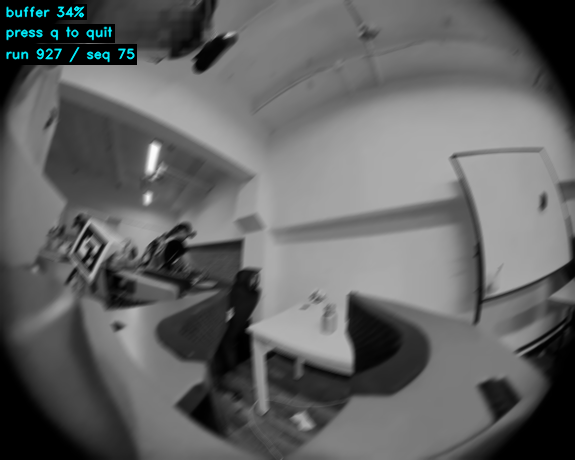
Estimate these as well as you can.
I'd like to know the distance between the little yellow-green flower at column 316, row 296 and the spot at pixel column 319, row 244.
About 1.6 feet, straight-line.

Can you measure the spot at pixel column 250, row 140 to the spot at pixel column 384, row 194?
I get 5.5 feet.

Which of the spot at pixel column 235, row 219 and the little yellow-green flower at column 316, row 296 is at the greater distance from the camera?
It would be the spot at pixel column 235, row 219.

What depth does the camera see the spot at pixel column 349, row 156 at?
Around 3.6 feet.

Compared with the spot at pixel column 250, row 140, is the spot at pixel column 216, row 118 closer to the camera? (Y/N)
Y

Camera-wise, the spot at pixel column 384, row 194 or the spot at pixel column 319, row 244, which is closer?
The spot at pixel column 384, row 194, by the look of it.

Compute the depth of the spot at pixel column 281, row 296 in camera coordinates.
4.5 feet.

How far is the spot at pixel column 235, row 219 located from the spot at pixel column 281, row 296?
Best guess: 3.4 feet.

